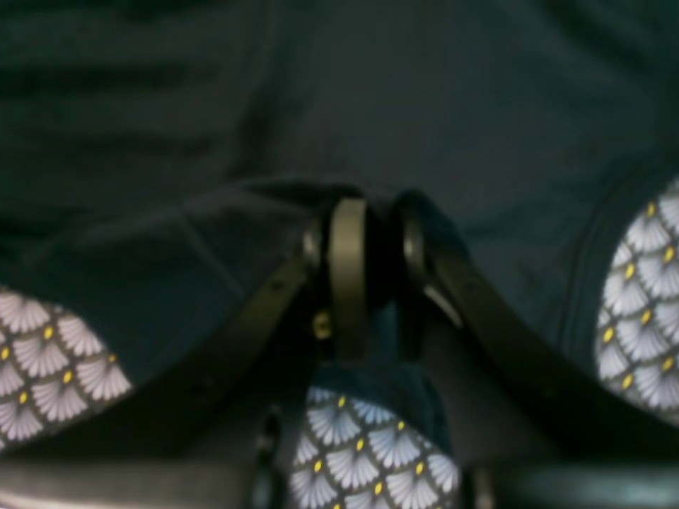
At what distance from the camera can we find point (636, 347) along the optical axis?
22.0cm

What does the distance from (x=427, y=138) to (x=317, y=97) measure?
7.1 cm

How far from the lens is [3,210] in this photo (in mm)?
246

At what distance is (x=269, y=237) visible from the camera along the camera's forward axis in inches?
9.28

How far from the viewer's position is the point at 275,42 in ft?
0.78

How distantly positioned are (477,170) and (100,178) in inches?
8.86

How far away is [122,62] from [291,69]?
9.9 cm

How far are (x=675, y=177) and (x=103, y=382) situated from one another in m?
0.37

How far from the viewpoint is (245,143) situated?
239 mm

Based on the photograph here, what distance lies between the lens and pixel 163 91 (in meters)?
0.24

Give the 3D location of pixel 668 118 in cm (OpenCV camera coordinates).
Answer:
(20.6, -8.5, 22.1)

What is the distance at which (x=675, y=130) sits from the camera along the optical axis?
22.1 cm

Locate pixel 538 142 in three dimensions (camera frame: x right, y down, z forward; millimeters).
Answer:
(123, -69, 227)

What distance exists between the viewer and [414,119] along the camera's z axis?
0.23 m

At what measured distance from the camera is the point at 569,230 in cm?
22.5

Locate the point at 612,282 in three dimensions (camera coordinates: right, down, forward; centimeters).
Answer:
(16.8, 1.7, 22.2)

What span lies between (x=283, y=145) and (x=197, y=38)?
8.2 centimetres

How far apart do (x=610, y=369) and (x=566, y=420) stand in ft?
0.74
